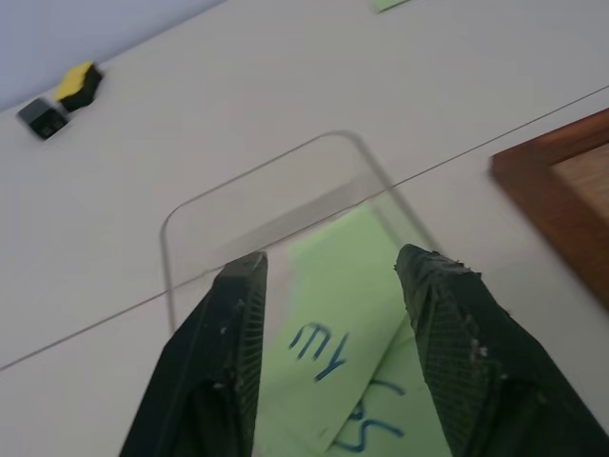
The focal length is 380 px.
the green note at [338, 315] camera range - 18.2 centimeters
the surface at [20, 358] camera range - 23.9 centimeters
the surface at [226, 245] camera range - 23.4 centimeters
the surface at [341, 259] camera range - 20.5 centimeters
